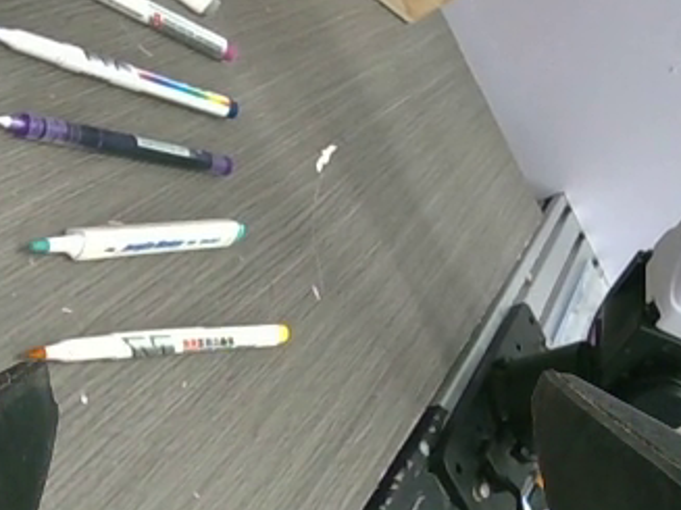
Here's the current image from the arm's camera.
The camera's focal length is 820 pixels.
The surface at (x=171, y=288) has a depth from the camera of 34.2 centimeters.
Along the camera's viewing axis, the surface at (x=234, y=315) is 36.7 centimeters out.
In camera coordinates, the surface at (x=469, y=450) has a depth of 47.5 centimeters.
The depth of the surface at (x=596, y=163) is 77.3 centimeters.
